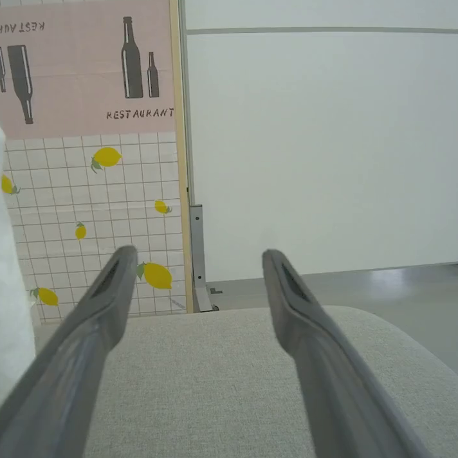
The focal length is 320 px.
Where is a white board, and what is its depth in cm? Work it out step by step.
Location: (356, 125)
Opposite edges: (360, 32), (366, 268)
Size in pixels = sqrt((366 - 360)^2 + (268 - 32)^2) = 236 px
True size: about 78.3 cm
Distance = focal length * true size / size in pixels = 320 * 78.3 / 236 = 106.2 cm
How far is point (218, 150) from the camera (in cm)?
100.9
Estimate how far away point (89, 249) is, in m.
0.900
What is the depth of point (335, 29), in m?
0.927
